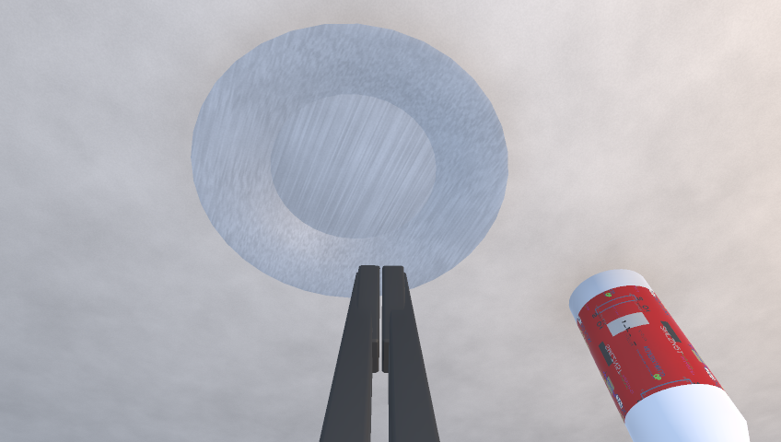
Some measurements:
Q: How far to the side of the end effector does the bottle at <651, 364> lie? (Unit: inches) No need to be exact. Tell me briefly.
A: 6in to the right to line up with the bottle at <651, 364>.
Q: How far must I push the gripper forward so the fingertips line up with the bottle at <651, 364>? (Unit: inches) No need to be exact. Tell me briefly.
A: 2in or so.
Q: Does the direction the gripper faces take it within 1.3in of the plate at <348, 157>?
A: Yes
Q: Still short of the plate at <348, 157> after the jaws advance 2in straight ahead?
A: Yes
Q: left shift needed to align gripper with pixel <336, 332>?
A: Yes
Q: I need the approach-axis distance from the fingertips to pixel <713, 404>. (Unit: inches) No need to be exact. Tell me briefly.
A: Looks like 1in.
